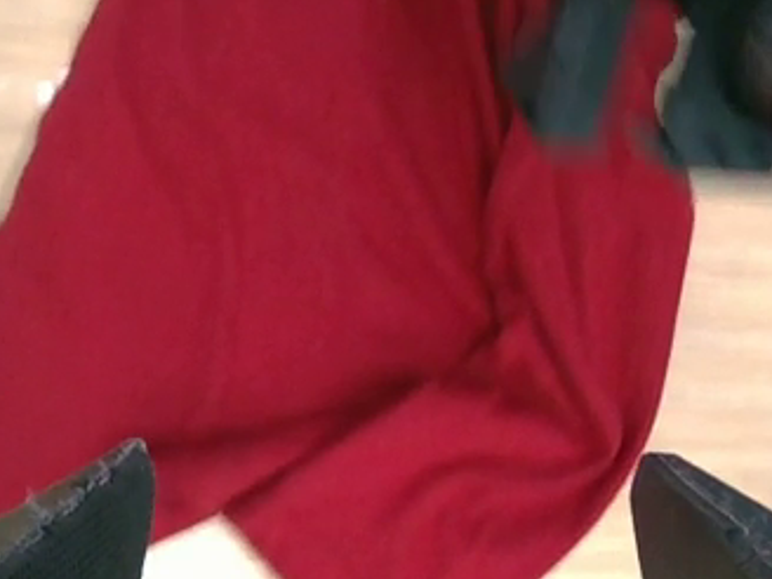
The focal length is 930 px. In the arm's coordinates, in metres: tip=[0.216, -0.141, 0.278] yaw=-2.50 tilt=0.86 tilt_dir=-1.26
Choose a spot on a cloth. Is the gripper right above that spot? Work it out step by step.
Cloth: at (290, 257)
Spot straight below the gripper: (186, 358)
Gap right in the image ≈ 0.045 m
Gap up in the image ≈ 0.044 m
Image right, in the arm's axes = (cos(yaw), sin(yaw)) = (cos(-2.50), sin(-2.50)) = (-0.801, -0.598)
Image up, in the arm's axes = (-sin(yaw), cos(yaw)) = (0.598, -0.801)
Move = gap right × image right + gap up × image up = 0.045 × (-0.801, -0.598) + 0.044 × (0.598, -0.801) = (-0.010, -0.062) m
Target = tip + move = (0.216, -0.141) + (-0.010, -0.062) = (0.206, -0.203) m
Distance to move = √((-0.010)² + (-0.062)²) = 0.063 m
Lined up (within 0.02 m)? 0.063 ≥ 0.02, so no
